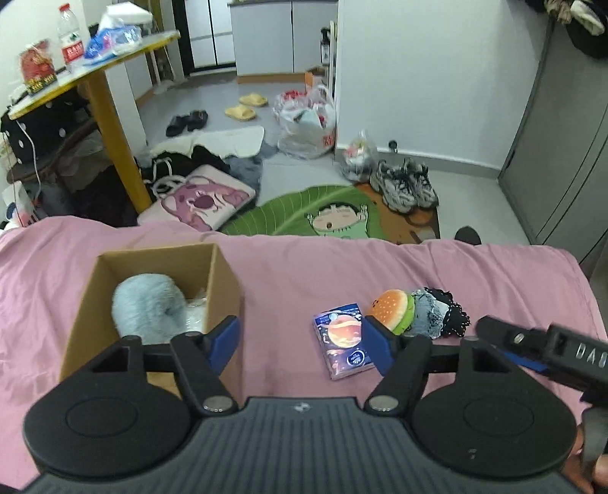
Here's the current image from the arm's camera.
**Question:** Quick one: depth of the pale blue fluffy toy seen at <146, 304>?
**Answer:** About 0.227 m.

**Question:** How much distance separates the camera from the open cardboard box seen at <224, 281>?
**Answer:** 0.256 m or so.

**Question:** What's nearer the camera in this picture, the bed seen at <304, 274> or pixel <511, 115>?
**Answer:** Closer: the bed seen at <304, 274>

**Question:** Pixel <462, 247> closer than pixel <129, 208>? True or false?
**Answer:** true

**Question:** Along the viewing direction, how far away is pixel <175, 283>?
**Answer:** About 0.284 m.

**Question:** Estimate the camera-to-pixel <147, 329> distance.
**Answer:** Looks like 0.222 m.

